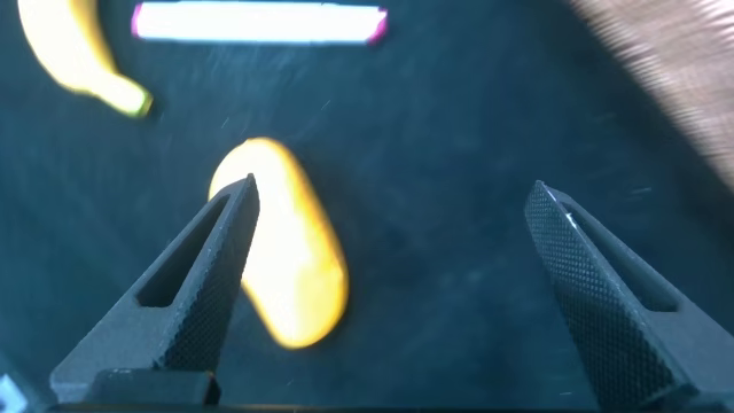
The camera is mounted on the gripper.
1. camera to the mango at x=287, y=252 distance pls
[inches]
7.9 inches
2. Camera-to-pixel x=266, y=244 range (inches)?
7.9 inches
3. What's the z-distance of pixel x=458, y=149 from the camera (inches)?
8.6 inches
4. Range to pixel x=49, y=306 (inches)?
10.8 inches
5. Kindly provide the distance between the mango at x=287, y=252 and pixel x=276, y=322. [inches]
1.7 inches
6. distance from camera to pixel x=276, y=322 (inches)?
8.2 inches
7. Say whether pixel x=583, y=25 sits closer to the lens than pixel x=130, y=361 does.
No
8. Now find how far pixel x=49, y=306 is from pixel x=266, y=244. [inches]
8.0 inches
